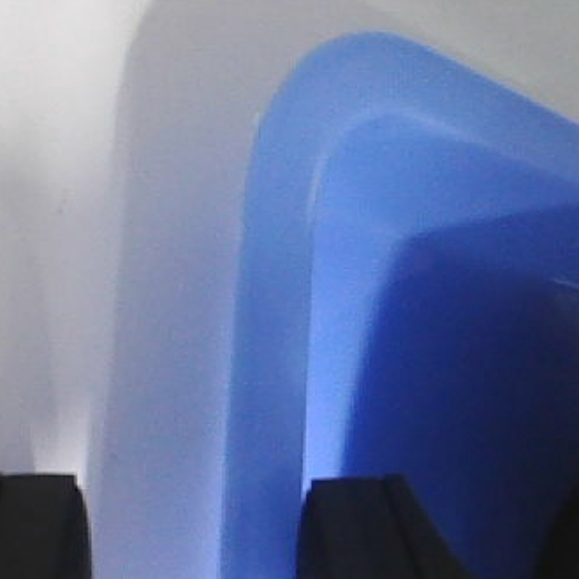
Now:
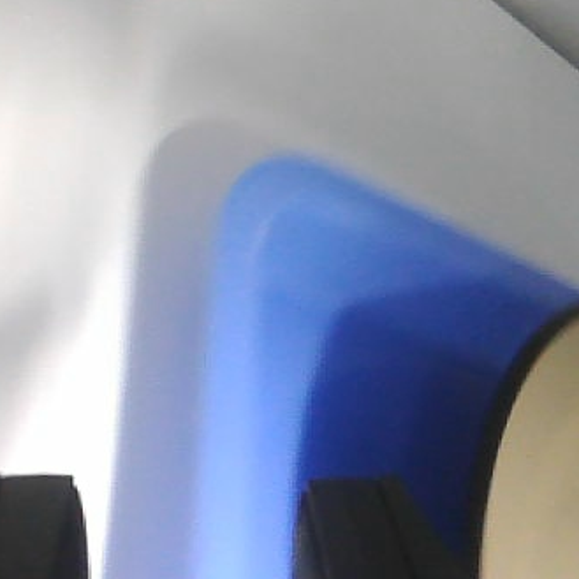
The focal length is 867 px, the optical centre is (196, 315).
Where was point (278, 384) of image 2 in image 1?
[325, 349]
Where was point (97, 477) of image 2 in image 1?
hidden
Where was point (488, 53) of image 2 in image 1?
out of view
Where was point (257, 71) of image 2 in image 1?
out of view
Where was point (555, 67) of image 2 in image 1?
out of view
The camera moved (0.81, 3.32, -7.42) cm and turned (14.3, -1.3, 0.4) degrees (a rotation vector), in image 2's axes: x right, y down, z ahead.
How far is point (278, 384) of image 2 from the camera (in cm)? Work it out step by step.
Same point in image 1: (325, 349)
Lens distortion: small
Corrected for the turn = (325, 349) rotated by (-14.3, 1.3, -0.4) degrees = (352, 572)
Parallax in y = 572 - 384 = 188 px
Pixels from centre = 572 - 315 = 257 px
Depth = (focal length * move down - pixels from centre * move ahead) / parallax = (867 * 3.32 - 257 * (-7.42)) / 188 = (2878.44 - (-1906.94)) / 188 = 4785.38 / 188 = 25.5 cm
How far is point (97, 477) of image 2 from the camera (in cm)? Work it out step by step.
Same point in image 1: hidden, so can't triangulate
Depth: about 21.6 cm
